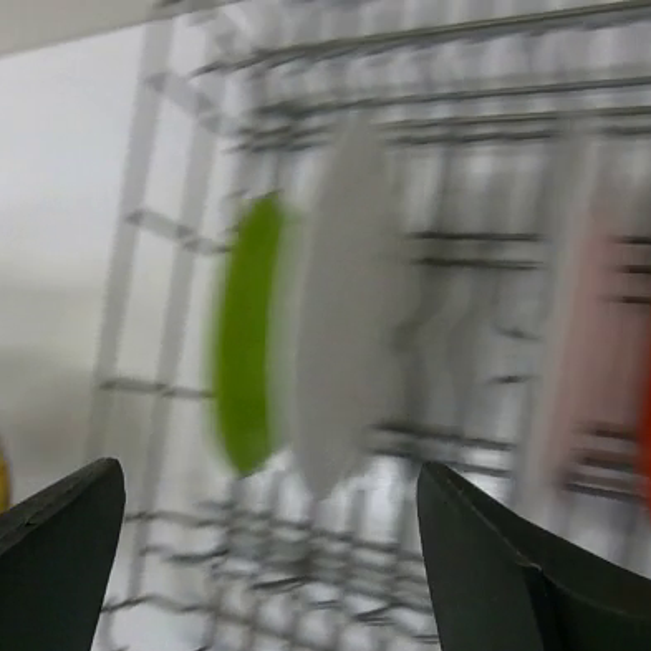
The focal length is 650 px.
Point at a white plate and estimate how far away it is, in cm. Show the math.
Pixel: (342, 298)
Edges: (323, 496), (359, 120)
Span in the image = sqrt((359 - 323)^2 + (496 - 120)^2) = 378 px
Physical span ≈ 15.6 cm
Distance = focal length * physical span / span in the image = 650 * 15.6 / 378 = 26.8 cm
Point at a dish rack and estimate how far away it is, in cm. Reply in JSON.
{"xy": [269, 612], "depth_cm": 41.6}
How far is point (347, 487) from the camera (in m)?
0.40
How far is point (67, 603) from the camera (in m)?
0.11
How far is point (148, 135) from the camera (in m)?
0.50
